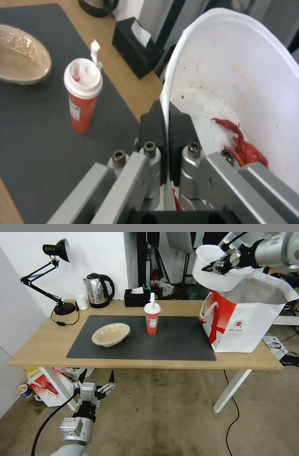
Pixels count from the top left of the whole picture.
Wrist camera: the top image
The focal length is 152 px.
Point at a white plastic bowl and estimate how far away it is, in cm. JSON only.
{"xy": [249, 68], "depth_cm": 19.2}
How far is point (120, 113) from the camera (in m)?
0.594
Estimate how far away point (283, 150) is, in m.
0.185
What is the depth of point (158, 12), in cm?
80.3
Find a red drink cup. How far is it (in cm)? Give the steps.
Position in the image: (82, 96)
Opposite edges: (68, 97), (100, 91)
Span in the image = √((100 - 68)² + (97 - 91)²) = 33 px
True span ≈ 8.1 cm
Distance from the camera = focal length · true span / span in the image = 152 · 8.1 / 33 = 37.3 cm
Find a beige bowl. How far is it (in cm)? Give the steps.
Position in the image: (22, 65)
Opposite edges: (25, 32), (25, 84)
Span in the image = 84 - 32 = 52 px
True span ≈ 15.4 cm
Distance from the camera = focal length · true span / span in the image = 152 · 15.4 / 52 = 45.0 cm
